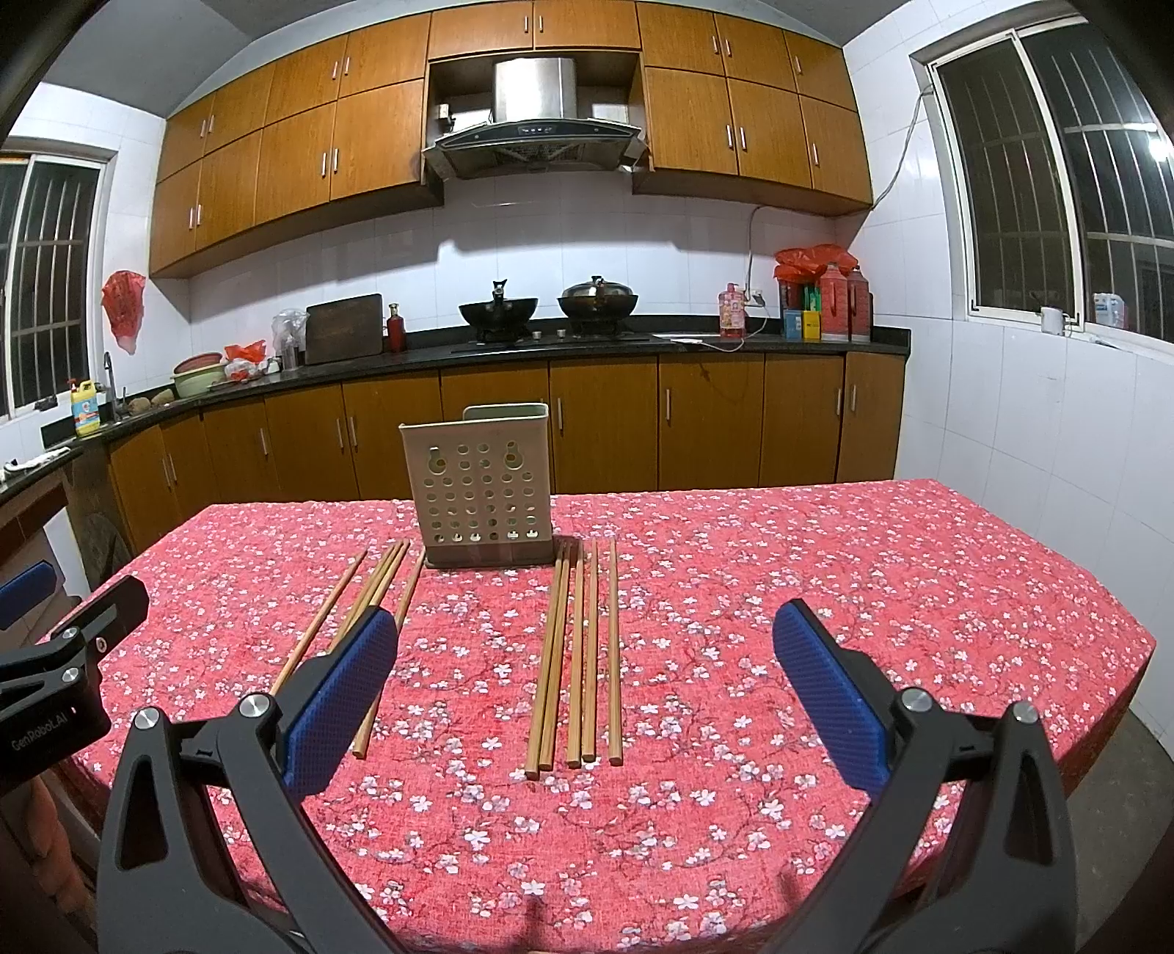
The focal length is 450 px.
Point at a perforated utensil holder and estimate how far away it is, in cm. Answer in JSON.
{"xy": [478, 472], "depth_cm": 38.7}
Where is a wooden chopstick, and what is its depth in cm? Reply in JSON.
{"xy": [328, 604], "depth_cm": 34.0}
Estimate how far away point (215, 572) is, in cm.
37.9
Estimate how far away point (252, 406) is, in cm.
139.9
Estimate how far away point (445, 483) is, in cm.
38.9
